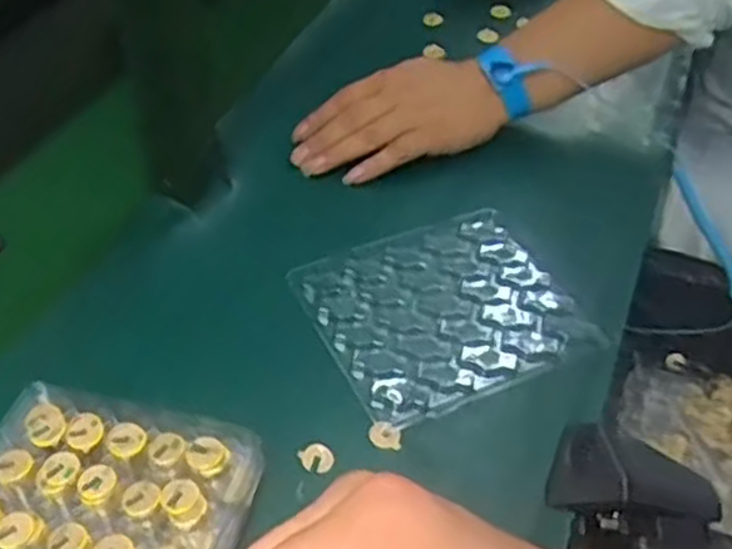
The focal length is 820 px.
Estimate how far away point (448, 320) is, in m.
0.540
